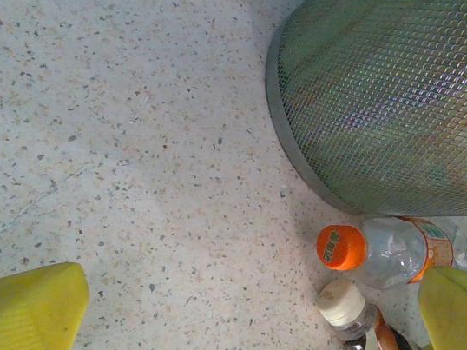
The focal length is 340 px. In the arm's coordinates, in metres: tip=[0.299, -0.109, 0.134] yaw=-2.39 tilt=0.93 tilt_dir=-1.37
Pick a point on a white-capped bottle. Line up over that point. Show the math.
White-capped bottle: pixel (344, 302)
Where the gripper would land: (130, 267)
Error right in the picture ≈ 0.153 m
Error up in the picture ≈ -0.027 m
Picture right, in the arm's axes = (cos(yaw), sin(yaw)) = (cos(-2.39), sin(-2.39)) = (-0.731, -0.683)
Picture up, in the arm's axes = (-sin(yaw), cos(yaw)) = (0.683, -0.731)
Move = error right × picture right + error up × picture up = 0.153 × (-0.731, -0.683) + (-0.027) × (0.683, -0.731) = (-0.130, -0.085) m
Goal = tip + move = (0.299, -0.109) + (-0.130, -0.085) = (0.169, -0.194) m
Length of the move = √((-0.130)² + (-0.085)²) = 0.155 m
Lined up before the move (within 0.02 m)? 0.155 ≥ 0.02, so no
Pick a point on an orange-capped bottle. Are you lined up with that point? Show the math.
Orange-capped bottle: pixel (378, 250)
Where the gripper would land: (130, 267)
Error right in the picture ≈ 0.162 m
Error up in the picture ≈ 0.010 m
Picture right, in the arm's axes = (cos(yaw), sin(yaw)) = (cos(-2.39), sin(-2.39)) = (-0.731, -0.683)
Picture up, in the arm's axes = (-sin(yaw), cos(yaw)) = (0.683, -0.731)
Move = error right × picture right + error up × picture up = 0.162 × (-0.731, -0.683) + 0.010 × (0.683, -0.731) = (-0.112, -0.118) m
Goal = tip + move = (0.299, -0.109) + (-0.112, -0.118) = (0.187, -0.227) m
Length of the move = √((-0.112)² + (-0.118)²) = 0.163 m
Lined up (within 0.02 m)? 0.163 ≥ 0.02, so no
